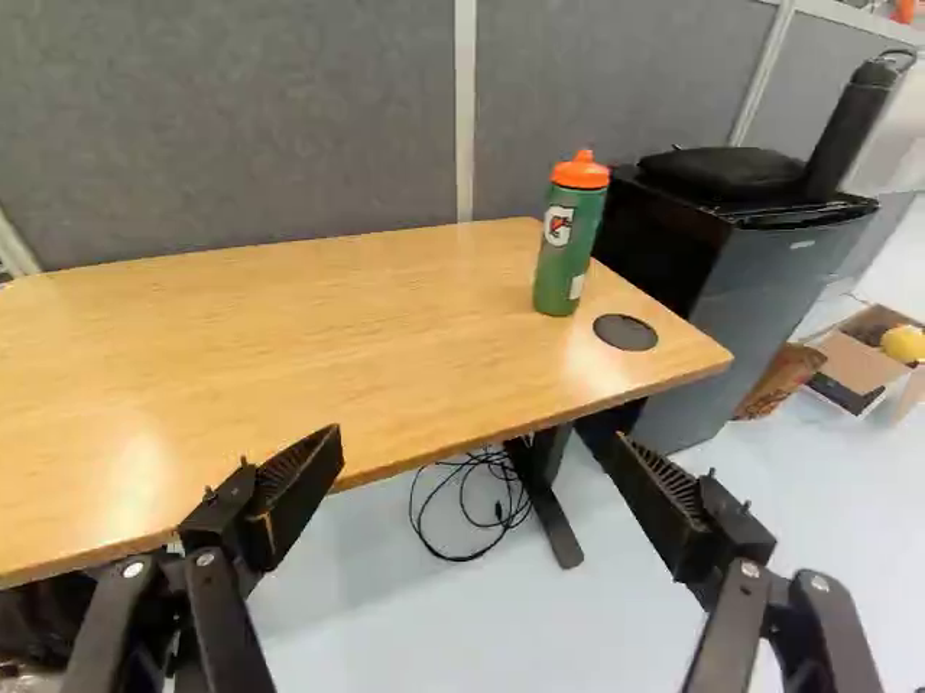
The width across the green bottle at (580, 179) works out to 7cm.
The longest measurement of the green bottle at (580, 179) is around 21cm.
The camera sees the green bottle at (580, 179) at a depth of 40cm.
